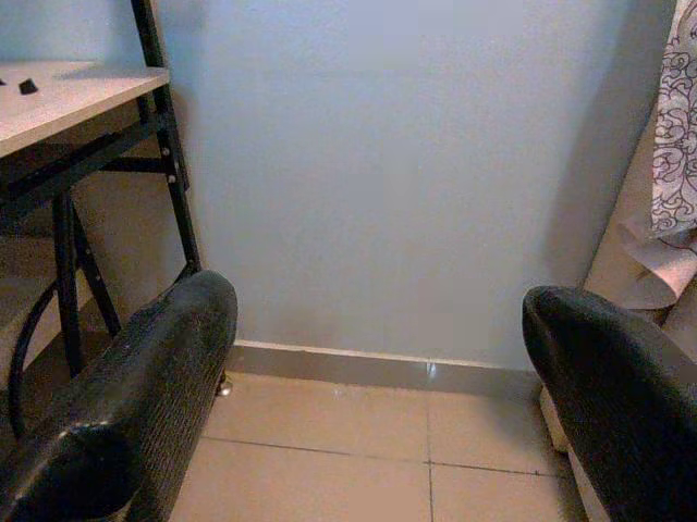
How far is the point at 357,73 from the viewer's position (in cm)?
65.2

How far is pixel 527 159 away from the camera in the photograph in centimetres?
69.0

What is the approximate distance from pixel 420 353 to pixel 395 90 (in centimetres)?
54.4

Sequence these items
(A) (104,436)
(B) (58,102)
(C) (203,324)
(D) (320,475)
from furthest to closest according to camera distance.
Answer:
(D) (320,475) > (B) (58,102) > (C) (203,324) > (A) (104,436)

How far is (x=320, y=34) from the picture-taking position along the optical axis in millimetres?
630

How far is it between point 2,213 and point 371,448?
2.393ft

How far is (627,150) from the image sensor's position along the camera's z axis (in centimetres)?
65.4

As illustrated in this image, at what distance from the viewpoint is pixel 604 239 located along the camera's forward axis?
681mm

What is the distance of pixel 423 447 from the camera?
0.87 meters

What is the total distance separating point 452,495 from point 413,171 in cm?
58.8

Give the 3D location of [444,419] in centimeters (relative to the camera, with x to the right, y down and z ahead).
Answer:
(19.9, 33.9, 91.3)

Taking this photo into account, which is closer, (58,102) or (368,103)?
(58,102)

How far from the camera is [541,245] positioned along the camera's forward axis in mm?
767

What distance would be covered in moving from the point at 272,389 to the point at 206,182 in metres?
0.49

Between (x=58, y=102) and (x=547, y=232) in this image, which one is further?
(x=547, y=232)

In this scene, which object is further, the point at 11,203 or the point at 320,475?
the point at 320,475

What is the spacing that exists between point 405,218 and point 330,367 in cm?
41.3

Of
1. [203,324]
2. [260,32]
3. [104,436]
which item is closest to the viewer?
[104,436]

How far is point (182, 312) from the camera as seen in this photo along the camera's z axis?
0.248 ft

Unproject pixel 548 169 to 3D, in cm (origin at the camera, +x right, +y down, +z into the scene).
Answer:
(31.5, -13.7, 69.4)

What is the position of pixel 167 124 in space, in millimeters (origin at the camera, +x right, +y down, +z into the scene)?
(-274, -198, 664)

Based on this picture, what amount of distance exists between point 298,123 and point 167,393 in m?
0.68

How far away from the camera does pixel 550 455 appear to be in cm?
84.9
